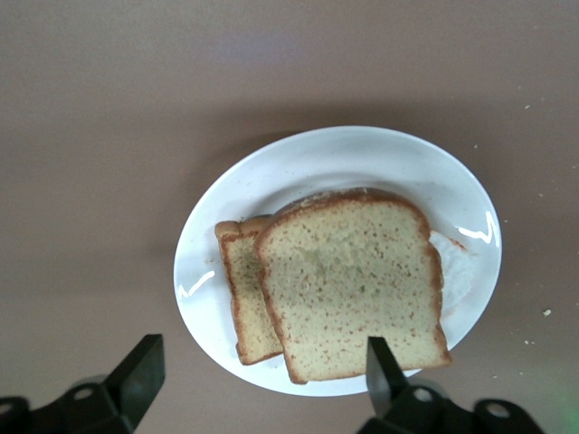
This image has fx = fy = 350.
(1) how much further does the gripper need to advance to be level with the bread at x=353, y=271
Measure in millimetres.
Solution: 46
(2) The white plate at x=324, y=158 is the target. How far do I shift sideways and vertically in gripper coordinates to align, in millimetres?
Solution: right: 31, up: 89
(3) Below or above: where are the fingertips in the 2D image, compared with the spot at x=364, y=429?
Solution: above
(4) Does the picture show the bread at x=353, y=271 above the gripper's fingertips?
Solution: yes
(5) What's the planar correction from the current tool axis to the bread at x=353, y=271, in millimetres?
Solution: right: 47, up: 23
